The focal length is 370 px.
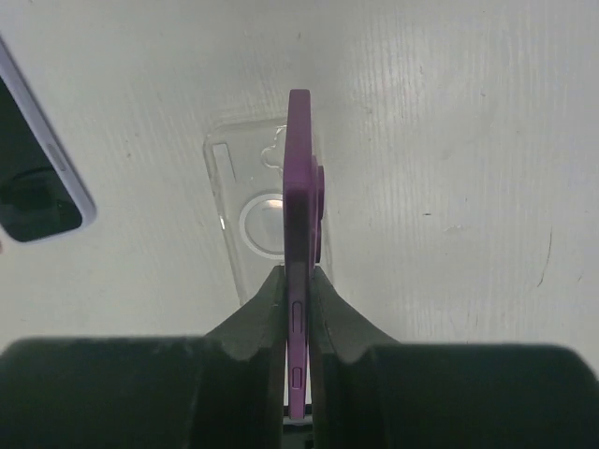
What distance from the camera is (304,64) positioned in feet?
0.724

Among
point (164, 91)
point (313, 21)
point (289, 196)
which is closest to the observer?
point (289, 196)

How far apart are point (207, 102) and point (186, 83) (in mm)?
17

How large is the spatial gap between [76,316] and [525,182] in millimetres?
373

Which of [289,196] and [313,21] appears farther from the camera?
[313,21]

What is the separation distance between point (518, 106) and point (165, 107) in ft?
0.731

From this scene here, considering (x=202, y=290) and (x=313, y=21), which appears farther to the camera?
(x=202, y=290)

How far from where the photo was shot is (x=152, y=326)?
1.045ft

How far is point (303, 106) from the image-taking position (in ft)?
0.414

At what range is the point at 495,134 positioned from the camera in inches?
9.04

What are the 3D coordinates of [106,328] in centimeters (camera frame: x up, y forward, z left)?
(-8.9, 32.3, 17.3)

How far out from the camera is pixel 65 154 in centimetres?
25.5

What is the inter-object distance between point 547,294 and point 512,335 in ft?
0.147

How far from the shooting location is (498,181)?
0.796ft

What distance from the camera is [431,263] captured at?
0.273 metres

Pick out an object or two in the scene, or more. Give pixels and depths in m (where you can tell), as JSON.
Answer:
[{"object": "pale ribbed table", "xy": [449, 140], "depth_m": 0.234}, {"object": "clear phone case", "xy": [245, 224]}]

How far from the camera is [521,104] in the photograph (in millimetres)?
221

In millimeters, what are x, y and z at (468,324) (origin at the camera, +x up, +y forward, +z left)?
(-77, 295, -136)
